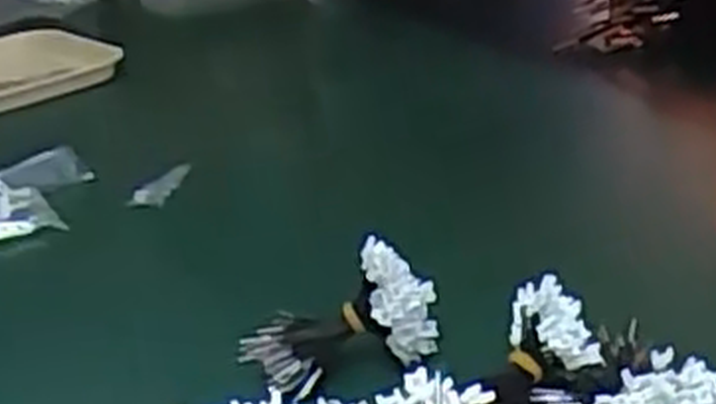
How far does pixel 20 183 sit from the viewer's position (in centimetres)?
89.9

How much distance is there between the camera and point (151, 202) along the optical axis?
878 mm

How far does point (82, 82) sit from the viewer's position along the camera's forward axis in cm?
124.1

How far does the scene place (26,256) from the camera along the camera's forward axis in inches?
32.86

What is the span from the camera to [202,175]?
871 millimetres

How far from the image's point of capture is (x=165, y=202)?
2.874 feet

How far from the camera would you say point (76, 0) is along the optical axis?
158.9 centimetres

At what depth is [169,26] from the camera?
166.5cm
